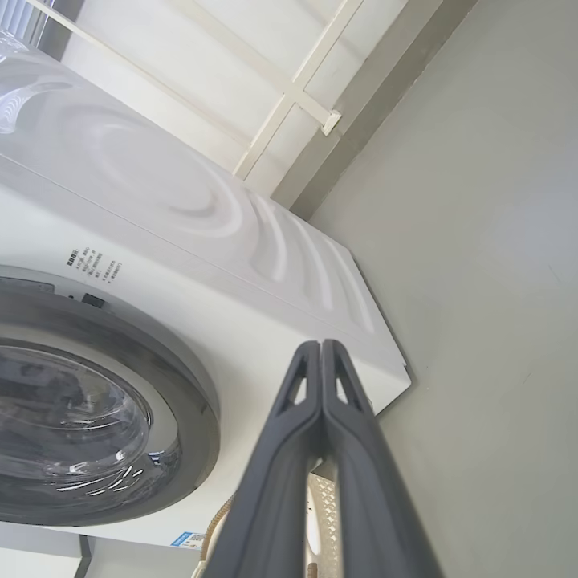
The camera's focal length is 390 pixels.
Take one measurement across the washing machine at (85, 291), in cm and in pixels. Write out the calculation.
Physical size ≈ 65.6 cm
Edge pixels: (48, 526), (116, 100)
Size in pixels = √((116 − 48)² + (526 − 100)²) = 431 px
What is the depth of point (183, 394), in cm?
43.6
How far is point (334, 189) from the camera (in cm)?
112.5
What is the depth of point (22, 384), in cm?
49.4
